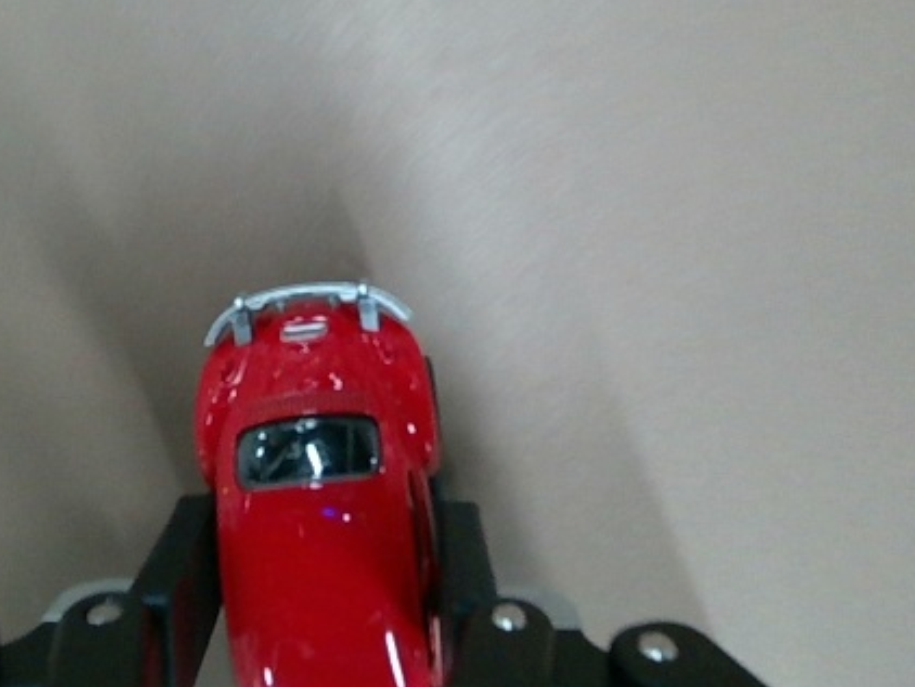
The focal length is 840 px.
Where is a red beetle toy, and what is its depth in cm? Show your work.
Pixel: (319, 449)
Edges: (218, 523), (433, 521)
Span in pixels = √((433 − 218)² + (523 − 521)²) = 215 px
Physical span ≈ 3.7 cm
Depth = focal length × physical span ÷ span in pixels = 840 × 3.7 ÷ 215 = 14.5 cm
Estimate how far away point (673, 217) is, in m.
0.199
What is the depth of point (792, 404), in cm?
20.6
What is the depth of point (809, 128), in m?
0.200
